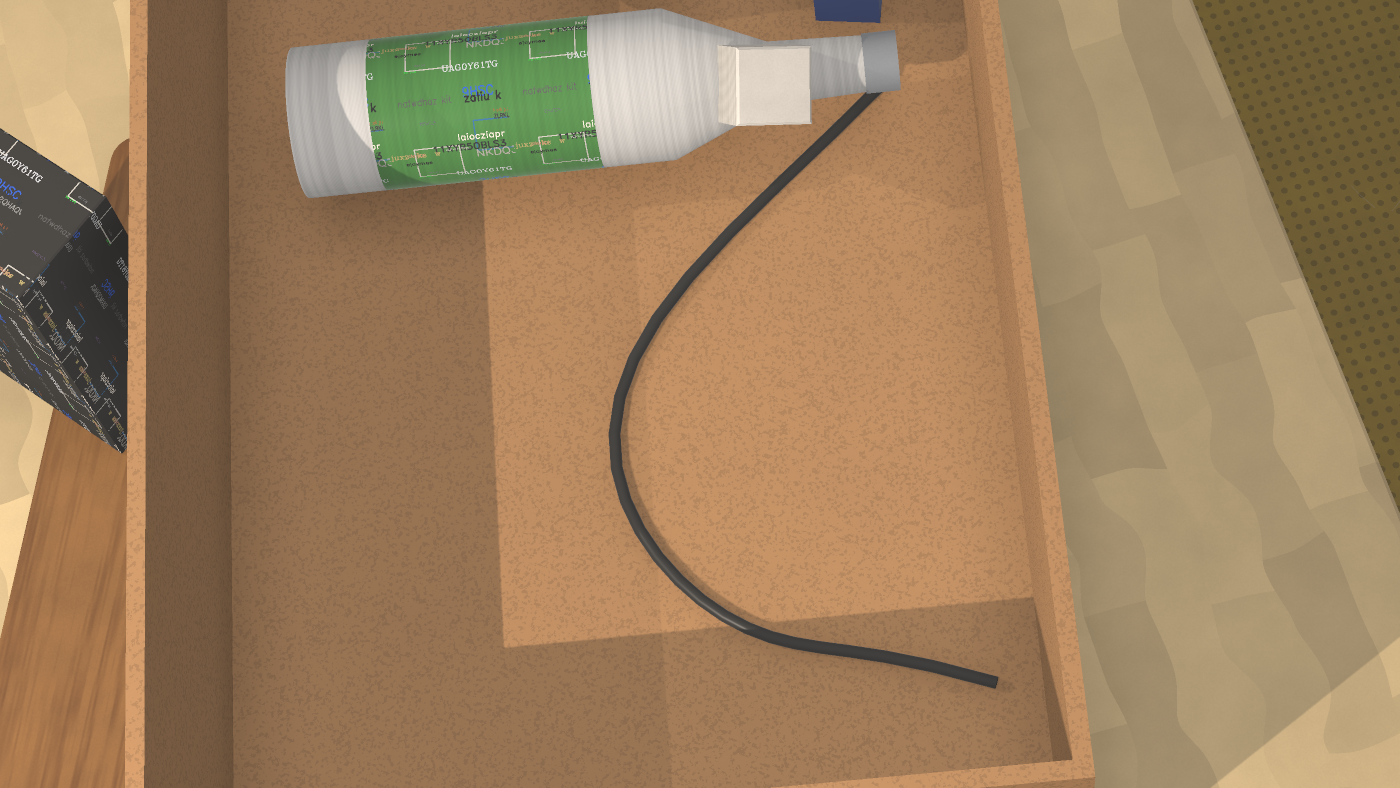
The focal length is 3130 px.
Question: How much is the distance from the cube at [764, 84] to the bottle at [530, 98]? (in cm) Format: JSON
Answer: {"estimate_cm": 12}

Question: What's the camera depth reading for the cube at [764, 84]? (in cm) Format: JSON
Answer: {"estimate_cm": 151}

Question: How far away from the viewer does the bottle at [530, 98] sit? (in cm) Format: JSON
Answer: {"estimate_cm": 153}

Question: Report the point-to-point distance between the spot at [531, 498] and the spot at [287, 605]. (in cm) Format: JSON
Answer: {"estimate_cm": 13}

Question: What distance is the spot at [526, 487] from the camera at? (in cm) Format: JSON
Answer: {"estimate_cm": 152}

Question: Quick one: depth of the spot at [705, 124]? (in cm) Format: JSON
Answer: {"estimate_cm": 154}

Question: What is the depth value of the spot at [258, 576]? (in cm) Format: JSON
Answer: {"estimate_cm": 152}

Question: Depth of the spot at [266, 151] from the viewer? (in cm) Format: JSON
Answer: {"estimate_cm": 161}

